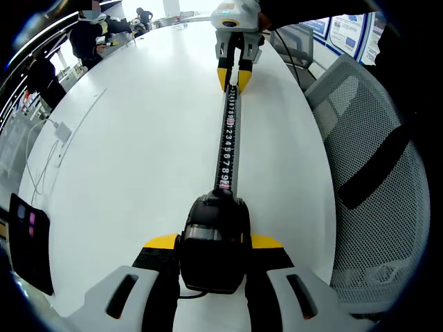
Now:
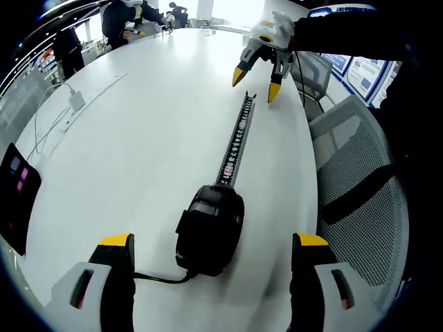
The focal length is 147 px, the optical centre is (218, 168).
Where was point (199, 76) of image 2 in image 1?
[178, 72]
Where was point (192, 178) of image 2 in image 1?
[191, 183]
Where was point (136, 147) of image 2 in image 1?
[129, 164]
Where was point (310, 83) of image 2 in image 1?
[295, 53]
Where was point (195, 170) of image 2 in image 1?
[193, 173]
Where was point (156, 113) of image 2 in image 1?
[141, 122]
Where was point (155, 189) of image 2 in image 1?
[156, 203]
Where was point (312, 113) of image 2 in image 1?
[305, 82]
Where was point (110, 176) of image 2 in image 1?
[111, 200]
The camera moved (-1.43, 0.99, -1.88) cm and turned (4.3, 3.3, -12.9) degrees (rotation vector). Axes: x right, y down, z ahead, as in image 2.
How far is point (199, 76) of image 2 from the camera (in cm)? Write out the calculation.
Same point in image 1: (178, 72)
Lens distortion: too large to triangulate
Depth by eye ≈ 36.4 cm
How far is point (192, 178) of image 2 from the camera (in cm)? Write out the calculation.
Same point in image 1: (191, 183)
Lens distortion: small
Corrected for the turn = (191, 183) rotated by (-4.3, -3.3, 12.9) degrees = (178, 187)
Parallax in x = 178 − 192 = -14 px
Pixels from centre = 178 − 218 = -40 px
Depth = (focal length × move right − pixels from centre × move ahead) / parallax = (147 × (-1.43) − (-40) × (-1.88)) / (-14) = (-210.21 − 75.2) / (-14) = -285.41 / (-14) = 20.4 cm
